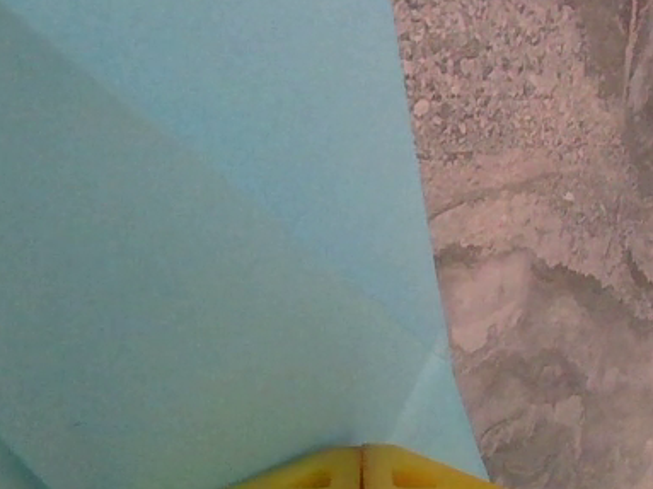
The surface at 508,50 — depth? (Unit: cm)
11 centimetres.
Depth of the surface at 12,380 from the viewer? (Unit: cm)
6 centimetres.
When you look at this photo, can you tell me which of the two, the surface at 60,293 or the surface at 524,343, is positioned farther away from the camera that took it?
The surface at 524,343.
